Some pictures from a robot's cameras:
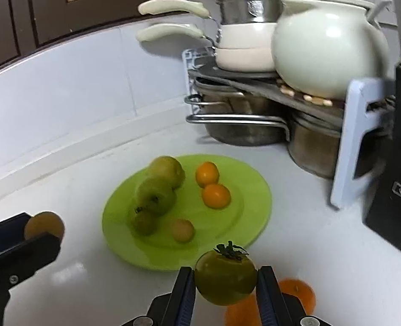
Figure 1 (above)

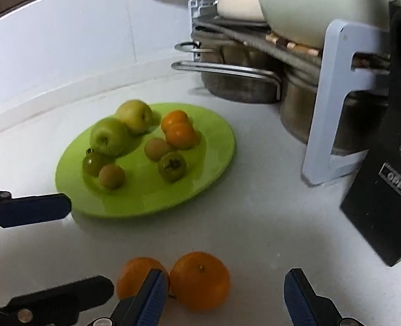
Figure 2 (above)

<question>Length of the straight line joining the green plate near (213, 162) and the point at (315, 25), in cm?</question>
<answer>about 17.1 centimetres</answer>
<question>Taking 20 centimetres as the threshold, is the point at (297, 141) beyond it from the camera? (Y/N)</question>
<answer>Y</answer>
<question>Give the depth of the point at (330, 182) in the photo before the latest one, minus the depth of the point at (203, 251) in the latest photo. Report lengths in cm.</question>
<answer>14.4 centimetres</answer>
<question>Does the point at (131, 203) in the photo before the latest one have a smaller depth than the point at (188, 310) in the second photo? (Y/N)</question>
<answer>N</answer>
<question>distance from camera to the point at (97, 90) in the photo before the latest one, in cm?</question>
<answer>about 49.9 centimetres</answer>
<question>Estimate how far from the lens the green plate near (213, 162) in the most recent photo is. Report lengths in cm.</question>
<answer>about 27.3 centimetres</answer>
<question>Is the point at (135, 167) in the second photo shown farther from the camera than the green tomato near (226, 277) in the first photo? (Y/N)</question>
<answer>Y</answer>
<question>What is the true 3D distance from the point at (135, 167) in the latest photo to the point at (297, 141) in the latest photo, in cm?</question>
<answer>about 20.5 centimetres</answer>
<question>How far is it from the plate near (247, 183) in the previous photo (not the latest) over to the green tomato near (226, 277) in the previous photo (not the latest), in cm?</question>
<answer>about 25.5 centimetres</answer>
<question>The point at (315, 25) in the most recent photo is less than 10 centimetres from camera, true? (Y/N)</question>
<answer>N</answer>
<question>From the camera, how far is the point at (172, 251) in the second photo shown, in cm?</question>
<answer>about 21.2 centimetres</answer>
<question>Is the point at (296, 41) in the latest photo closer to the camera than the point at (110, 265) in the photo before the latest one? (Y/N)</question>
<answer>Y</answer>
